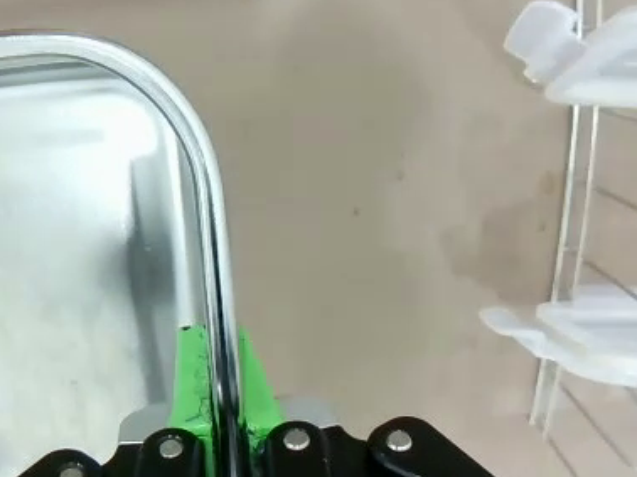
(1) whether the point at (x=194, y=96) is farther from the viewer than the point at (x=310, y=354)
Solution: No
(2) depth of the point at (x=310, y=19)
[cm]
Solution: The distance between the lens and the point at (x=310, y=19) is 24.7 centimeters.
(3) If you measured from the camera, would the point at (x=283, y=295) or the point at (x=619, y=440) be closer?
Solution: Comparing how far the point at (x=283, y=295) and the point at (x=619, y=440) are from the camera, the nearer is the point at (x=283, y=295).
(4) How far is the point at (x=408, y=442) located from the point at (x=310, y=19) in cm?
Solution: The real-world distance between the point at (x=408, y=442) and the point at (x=310, y=19) is approximately 19.3 centimeters.
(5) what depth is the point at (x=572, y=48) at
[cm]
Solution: Along the camera's viewing axis, the point at (x=572, y=48) is 17.8 centimeters out.
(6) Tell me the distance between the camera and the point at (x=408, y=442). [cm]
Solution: From where the picture was taken, the point at (x=408, y=442) is about 10.4 centimeters away.
